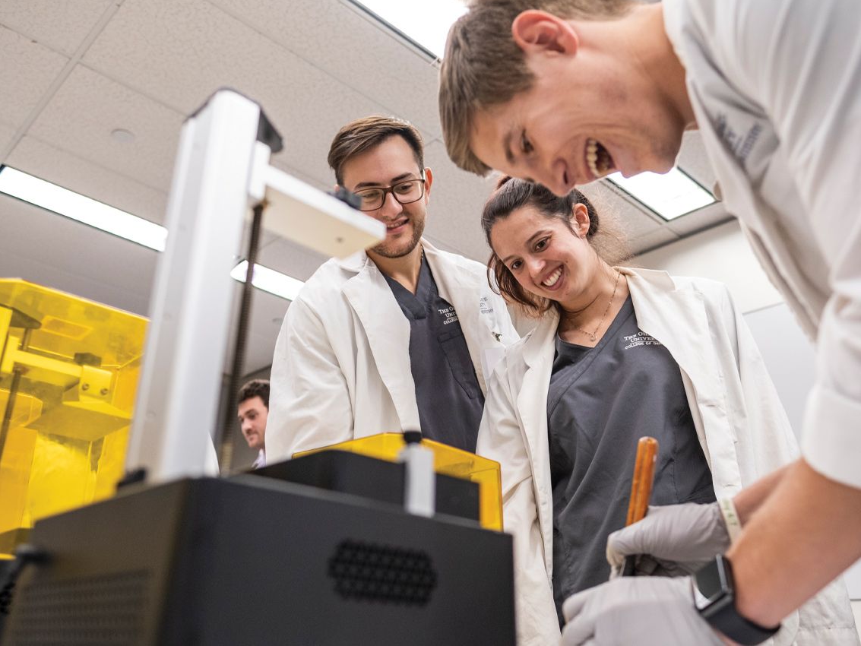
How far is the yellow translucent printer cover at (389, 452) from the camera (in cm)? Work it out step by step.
Edges: (296, 453), (502, 529)
True span ≈ 31.6 cm
Apparent span = sqrt((502 - 296)^2 + (529 - 453)^2) = 220 px
Focal length ≈ 750 px
Distance from the camera = focal length * true span / apparent span = 750 * 31.6 / 220 = 107.7 cm
